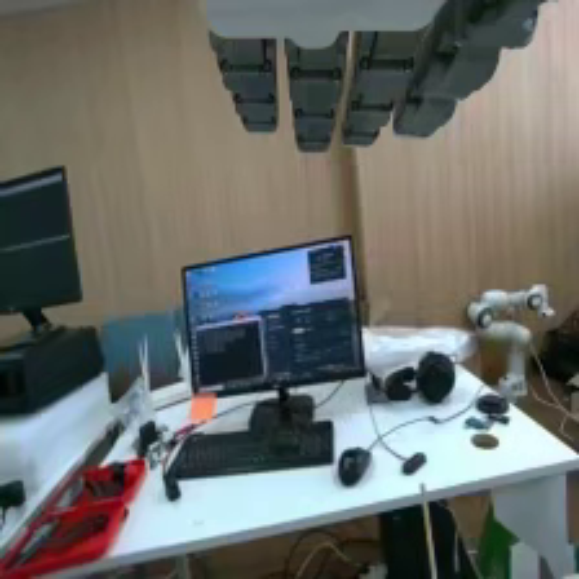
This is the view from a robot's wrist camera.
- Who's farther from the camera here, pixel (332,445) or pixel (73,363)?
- Pixel (73,363)
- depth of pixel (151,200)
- 2.57 m
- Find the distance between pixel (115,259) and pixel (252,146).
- 1.19 m
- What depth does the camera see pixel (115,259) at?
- 2.60 m
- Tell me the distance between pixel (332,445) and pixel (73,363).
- 0.87 m
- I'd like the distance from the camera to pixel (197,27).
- 2.46 m
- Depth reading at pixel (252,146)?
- 2.55 m
